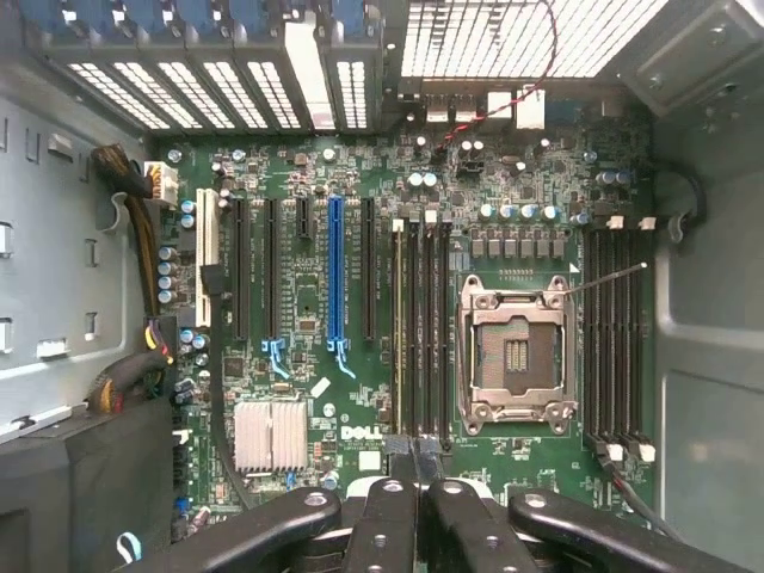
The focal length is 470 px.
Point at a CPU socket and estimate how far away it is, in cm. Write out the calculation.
Location: (516, 340)
Endpoints: (515, 291), (517, 421)
Apparent size = sqrt((517 - 515)^2 + (421 - 291)^2) = 130 px
Actual size: about 8.3 cm
Depth = focal length * actual size / apparent size = 470 * 8.3 / 130 = 30.0 cm
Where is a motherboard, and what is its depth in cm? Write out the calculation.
Location: (404, 269)
Endpoints: (178, 320), (652, 312)
Apparent size = sqrt((652 - 178)^2 + (320 - 312)^2) = 474 px
Actual size: about 30.7 cm
Depth = focal length * actual size / apparent size = 470 * 30.7 / 474 = 30.4 cm
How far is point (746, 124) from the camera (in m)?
0.231
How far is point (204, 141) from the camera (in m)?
0.304
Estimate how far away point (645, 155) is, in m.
0.307
